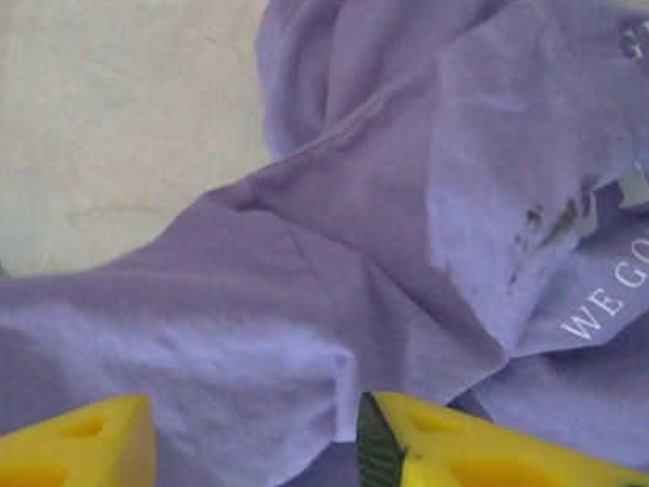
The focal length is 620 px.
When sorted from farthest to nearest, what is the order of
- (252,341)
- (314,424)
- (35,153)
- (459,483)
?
1. (35,153)
2. (314,424)
3. (252,341)
4. (459,483)

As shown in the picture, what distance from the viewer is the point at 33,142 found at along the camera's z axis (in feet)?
1.439

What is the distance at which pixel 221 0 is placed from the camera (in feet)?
1.223

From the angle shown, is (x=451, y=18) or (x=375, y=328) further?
(x=451, y=18)

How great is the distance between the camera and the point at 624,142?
0.195 m

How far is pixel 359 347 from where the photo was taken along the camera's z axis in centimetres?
20.6

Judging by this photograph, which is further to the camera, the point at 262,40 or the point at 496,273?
the point at 262,40

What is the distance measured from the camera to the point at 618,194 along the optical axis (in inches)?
8.77

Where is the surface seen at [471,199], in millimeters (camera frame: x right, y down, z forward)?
(47, -15, 208)

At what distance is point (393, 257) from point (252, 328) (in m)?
0.064

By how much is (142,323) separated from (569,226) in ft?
0.423

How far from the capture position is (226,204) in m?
0.253

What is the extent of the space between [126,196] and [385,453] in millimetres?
340

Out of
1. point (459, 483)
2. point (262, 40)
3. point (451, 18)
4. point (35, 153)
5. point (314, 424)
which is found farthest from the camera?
point (35, 153)

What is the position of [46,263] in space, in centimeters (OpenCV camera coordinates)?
(-19.4, 1.5, 41.5)

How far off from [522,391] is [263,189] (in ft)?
0.398

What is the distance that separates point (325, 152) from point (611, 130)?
10.4 cm

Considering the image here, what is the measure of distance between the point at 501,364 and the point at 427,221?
5.5 centimetres

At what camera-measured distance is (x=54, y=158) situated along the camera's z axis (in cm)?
42.6

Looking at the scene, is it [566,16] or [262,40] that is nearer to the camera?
[566,16]

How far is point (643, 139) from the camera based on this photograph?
196 mm

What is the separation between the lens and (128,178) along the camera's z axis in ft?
1.277

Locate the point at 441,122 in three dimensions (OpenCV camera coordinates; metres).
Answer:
(0.040, -0.042, 0.216)
